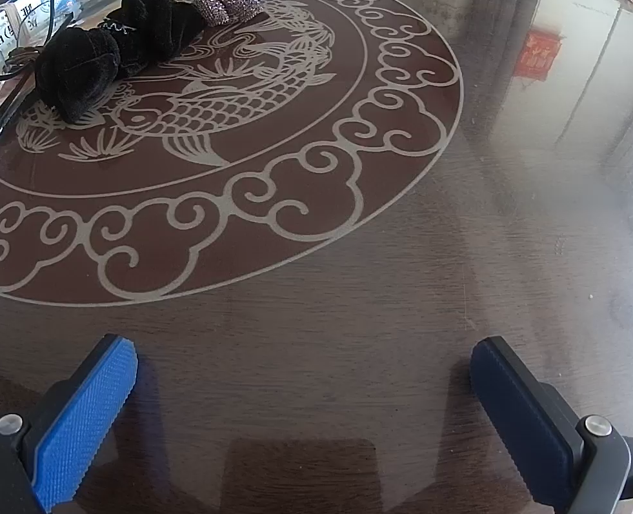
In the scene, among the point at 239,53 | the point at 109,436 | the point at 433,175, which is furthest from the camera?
the point at 239,53

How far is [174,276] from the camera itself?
0.446ft

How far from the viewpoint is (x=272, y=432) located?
0.111m

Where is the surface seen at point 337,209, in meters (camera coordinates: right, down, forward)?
(0.008, -0.018, 0.153)

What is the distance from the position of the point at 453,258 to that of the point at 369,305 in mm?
38

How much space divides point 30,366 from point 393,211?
0.151 meters

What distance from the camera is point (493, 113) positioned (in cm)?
19.0

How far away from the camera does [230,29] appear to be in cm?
22.7

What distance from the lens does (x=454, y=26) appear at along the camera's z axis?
0.244 m

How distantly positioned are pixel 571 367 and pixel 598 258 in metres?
0.056

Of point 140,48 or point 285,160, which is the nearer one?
point 285,160

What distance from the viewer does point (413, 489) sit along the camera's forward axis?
0.102 metres

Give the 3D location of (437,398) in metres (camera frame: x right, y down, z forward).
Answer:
(0.038, 0.045, 0.117)

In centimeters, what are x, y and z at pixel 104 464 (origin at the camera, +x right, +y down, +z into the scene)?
(-6.5, 6.7, 10.0)

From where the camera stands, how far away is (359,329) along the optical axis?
0.421ft

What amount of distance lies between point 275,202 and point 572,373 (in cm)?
13.2

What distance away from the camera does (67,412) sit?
7.0 cm

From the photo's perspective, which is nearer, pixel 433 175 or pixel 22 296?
pixel 22 296

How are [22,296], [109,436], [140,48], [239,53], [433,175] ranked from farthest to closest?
[239,53], [140,48], [433,175], [22,296], [109,436]

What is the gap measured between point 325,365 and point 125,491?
0.250ft

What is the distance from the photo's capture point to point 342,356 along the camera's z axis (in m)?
0.124

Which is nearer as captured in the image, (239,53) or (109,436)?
(109,436)

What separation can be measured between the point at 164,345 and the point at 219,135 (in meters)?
0.099
